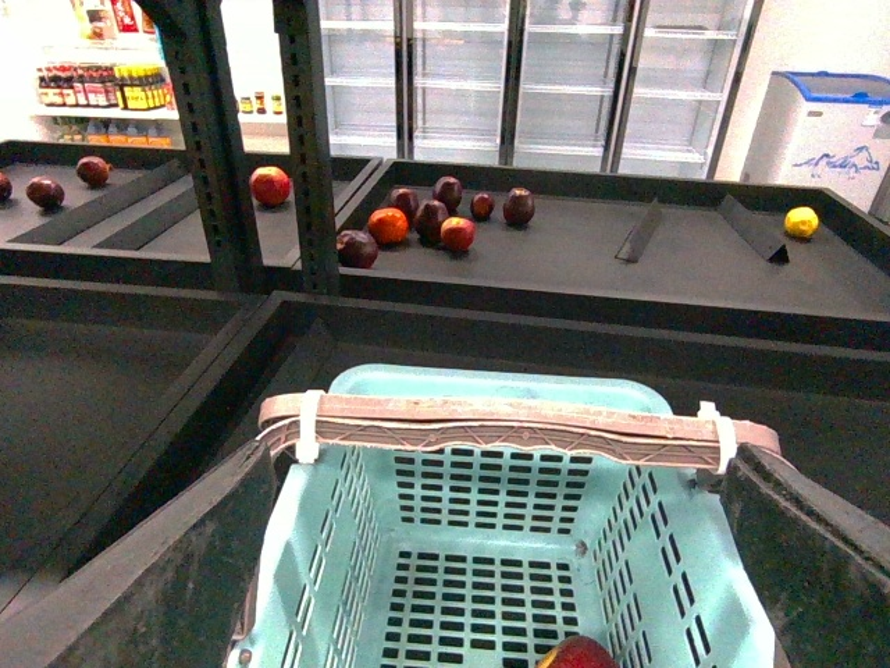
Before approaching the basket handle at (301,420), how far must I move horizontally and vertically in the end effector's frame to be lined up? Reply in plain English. It's 3.2 inches left and 4.1 inches down.
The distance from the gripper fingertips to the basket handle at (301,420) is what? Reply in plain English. Estimated at 7.7 inches.
